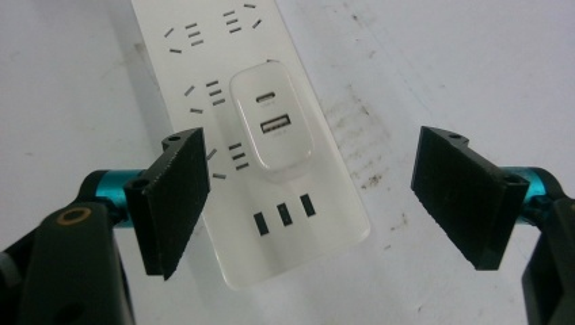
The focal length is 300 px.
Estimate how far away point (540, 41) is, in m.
0.217
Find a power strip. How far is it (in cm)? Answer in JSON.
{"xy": [282, 220], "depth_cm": 16.2}
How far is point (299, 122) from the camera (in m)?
0.167
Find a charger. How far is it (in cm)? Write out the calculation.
Position in the image: (269, 103)
Edge pixels: (256, 67), (296, 176)
Apparent span = sqrt((296 - 256)**2 + (176 - 67)**2) = 116 px
Physical span ~ 6.8 cm
Depth = focal length * physical span / apparent span = 300 * 6.8 / 116 = 17.6 cm
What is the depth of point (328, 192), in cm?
16.5
